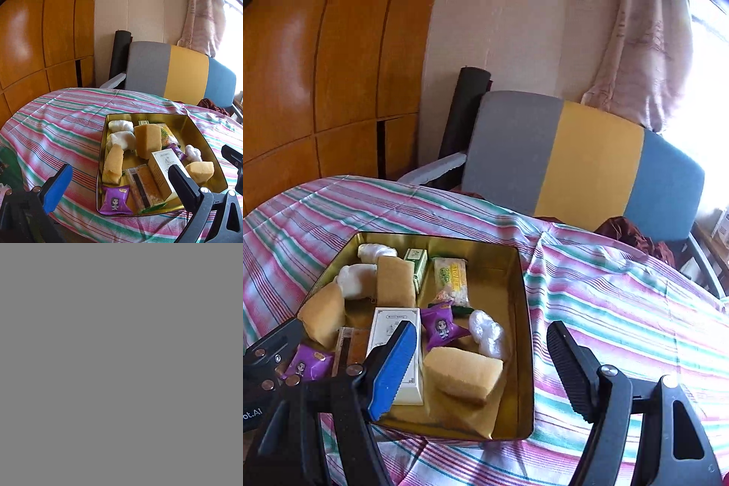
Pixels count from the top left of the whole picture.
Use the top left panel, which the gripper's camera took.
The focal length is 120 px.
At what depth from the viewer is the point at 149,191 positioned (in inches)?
6.97

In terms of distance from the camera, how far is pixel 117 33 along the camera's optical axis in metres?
0.94

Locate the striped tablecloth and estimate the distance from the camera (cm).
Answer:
(65,121), 39.2 cm

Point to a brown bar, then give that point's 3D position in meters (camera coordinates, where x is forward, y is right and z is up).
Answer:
[144, 186], at (0.186, 0.044, -0.121)

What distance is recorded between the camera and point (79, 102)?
0.51 metres

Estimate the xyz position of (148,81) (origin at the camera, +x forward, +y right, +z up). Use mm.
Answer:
(973, 242, 362)

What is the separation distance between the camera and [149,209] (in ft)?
0.49

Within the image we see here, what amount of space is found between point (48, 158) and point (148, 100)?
1.543ft

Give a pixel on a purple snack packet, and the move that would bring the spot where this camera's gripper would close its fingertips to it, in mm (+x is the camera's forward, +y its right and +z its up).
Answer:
[115, 200], offset (31, -8, -85)

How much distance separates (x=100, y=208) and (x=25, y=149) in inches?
12.18

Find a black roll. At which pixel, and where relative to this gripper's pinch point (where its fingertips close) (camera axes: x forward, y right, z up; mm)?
(121, 52), offset (878, 1, 742)

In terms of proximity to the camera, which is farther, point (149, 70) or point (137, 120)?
point (149, 70)

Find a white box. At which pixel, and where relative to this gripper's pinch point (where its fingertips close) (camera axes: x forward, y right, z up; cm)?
[164,168], offset (6.0, 8.0, -3.9)

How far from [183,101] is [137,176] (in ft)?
3.09

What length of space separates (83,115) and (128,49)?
3.080 ft

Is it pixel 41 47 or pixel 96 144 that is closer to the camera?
pixel 96 144

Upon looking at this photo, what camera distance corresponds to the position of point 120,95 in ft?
1.81

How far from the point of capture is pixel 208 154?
229 millimetres

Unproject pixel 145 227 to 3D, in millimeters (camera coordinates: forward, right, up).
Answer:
(138, 45, -188)

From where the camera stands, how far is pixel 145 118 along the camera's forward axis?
35.7 centimetres

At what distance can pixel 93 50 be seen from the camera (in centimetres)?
121.0

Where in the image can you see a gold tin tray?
(205, 142)

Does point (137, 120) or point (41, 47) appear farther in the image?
point (41, 47)
